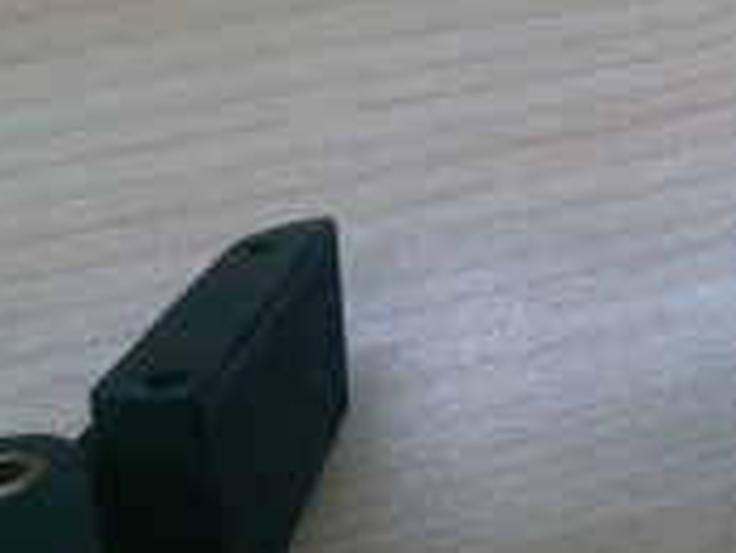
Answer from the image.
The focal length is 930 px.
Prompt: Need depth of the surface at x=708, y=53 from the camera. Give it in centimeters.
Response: About 13 cm from the camera.

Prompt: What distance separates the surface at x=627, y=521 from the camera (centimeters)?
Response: Somewhere near 10 cm.

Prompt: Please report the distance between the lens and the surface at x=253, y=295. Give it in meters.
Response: 0.08 m, roughly.

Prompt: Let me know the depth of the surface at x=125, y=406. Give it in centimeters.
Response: It's about 7 cm away.

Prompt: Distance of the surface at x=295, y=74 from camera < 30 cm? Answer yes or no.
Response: Yes

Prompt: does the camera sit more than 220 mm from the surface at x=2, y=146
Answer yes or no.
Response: No

